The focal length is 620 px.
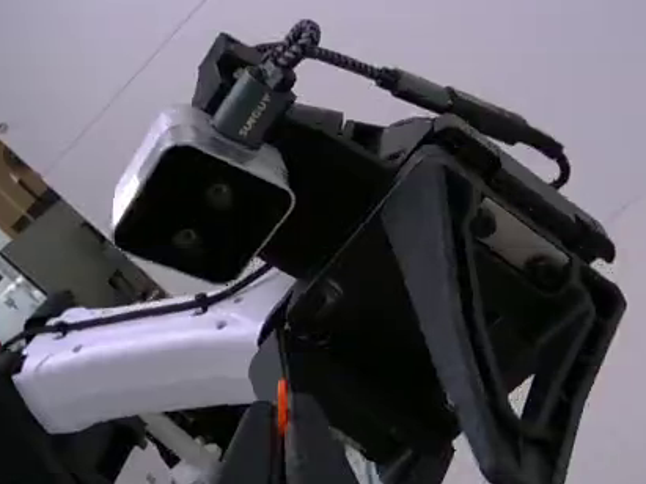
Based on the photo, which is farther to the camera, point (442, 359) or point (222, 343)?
point (222, 343)

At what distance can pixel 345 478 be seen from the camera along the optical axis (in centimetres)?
6.9

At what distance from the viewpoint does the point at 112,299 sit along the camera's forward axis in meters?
1.78

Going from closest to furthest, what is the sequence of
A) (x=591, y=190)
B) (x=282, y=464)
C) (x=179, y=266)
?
(x=282, y=464) → (x=179, y=266) → (x=591, y=190)

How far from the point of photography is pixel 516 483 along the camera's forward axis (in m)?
0.11

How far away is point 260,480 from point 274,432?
0.040 feet

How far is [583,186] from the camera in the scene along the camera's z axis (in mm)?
867

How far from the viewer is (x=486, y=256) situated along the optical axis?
0.16 metres

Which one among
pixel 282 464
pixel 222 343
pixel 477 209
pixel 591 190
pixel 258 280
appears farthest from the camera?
pixel 591 190

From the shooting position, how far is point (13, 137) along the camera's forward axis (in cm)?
82.2

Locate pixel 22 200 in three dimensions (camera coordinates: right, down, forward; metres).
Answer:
(-1.340, -0.184, 2.654)

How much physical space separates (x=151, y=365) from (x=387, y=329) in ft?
0.59

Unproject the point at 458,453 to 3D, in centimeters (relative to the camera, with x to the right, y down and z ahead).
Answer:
(16.2, 25.5, 77.4)

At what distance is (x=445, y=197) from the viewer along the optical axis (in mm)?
155

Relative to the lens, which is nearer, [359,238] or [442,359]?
[442,359]

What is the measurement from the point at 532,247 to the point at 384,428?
7.0 cm

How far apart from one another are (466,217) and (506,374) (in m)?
0.05

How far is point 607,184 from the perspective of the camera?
0.87m

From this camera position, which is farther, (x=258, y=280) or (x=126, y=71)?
(x=126, y=71)

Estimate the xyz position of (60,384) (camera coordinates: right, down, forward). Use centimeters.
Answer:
(-14.9, 8.1, 34.4)

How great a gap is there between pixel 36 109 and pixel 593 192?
77.4 centimetres

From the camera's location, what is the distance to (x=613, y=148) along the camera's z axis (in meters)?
0.85

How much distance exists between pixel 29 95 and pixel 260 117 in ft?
2.48
